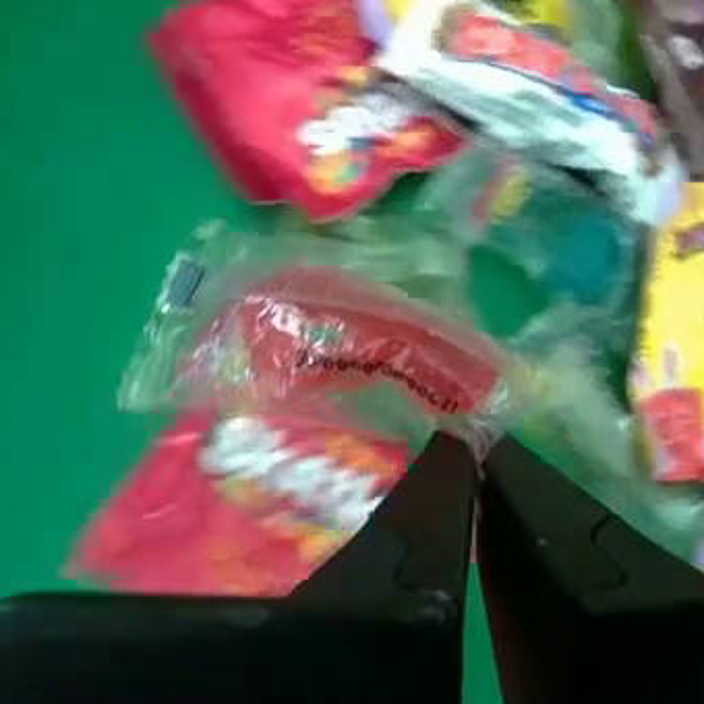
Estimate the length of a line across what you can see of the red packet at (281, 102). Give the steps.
True size: about 5.6 cm
Opposite edges: (211, 148), (371, 44)
Size in the image = sqrt((371 - 211)^2 + (148 - 44)^2) = 191 px
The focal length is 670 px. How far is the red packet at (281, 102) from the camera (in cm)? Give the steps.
Distance = focal length * true size / size in the image = 670 * 5.6 / 191 = 19.6 cm
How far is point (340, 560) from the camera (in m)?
0.065
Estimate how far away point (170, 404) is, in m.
0.176
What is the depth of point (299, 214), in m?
0.189
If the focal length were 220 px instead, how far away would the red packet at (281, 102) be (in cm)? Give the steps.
Distance = focal length * true size / size in the image = 220 * 5.6 / 191 = 6.5 cm
